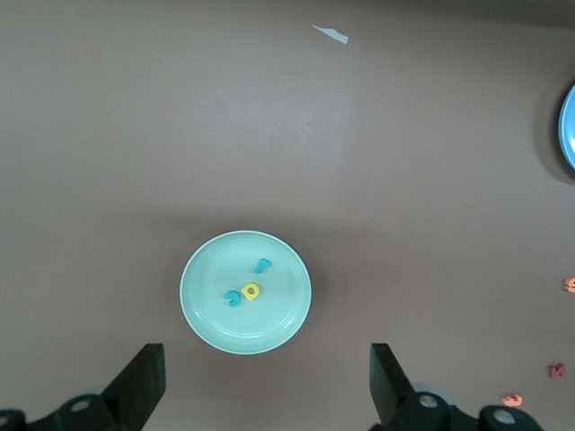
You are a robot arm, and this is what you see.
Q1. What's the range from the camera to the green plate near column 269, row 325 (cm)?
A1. 55.5cm, roughly.

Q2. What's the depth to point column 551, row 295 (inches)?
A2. Somewhere near 22.8in.

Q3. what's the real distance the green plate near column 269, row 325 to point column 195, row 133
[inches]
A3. Around 12.5in.

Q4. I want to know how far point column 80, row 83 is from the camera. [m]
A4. 0.493m or so.

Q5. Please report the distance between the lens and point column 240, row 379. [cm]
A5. It's 57.5cm away.

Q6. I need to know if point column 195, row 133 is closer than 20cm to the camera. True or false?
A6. false

